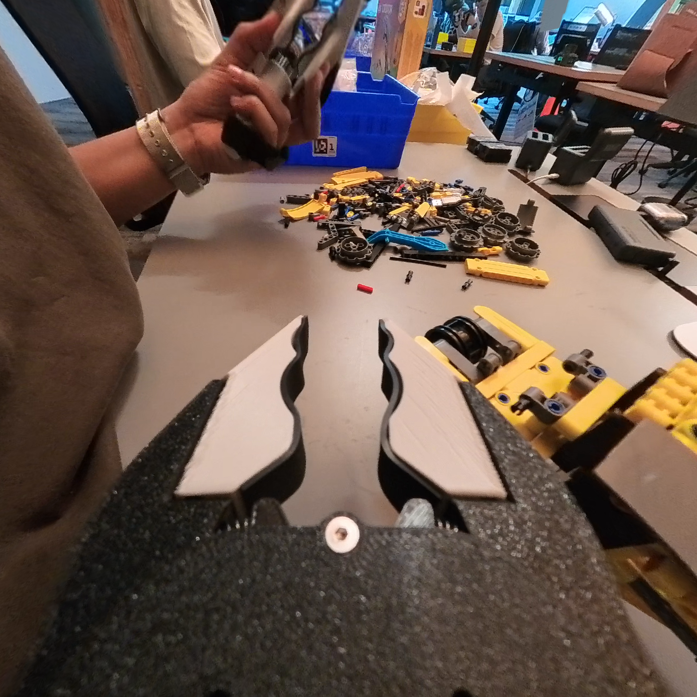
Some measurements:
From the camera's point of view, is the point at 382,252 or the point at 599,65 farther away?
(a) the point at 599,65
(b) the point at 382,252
a
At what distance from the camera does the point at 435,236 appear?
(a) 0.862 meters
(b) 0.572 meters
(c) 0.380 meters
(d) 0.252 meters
c
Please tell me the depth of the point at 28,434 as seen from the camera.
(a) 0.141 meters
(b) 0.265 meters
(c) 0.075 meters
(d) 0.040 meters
a
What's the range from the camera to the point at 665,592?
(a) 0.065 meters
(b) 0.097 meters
b
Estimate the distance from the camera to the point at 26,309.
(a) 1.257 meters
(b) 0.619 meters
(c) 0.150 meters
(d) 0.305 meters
c
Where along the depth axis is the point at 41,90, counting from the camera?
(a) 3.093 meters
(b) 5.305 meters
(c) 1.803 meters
a
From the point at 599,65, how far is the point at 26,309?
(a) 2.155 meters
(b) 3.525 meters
b
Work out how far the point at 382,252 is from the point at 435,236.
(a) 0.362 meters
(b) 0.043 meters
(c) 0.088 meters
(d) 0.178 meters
c
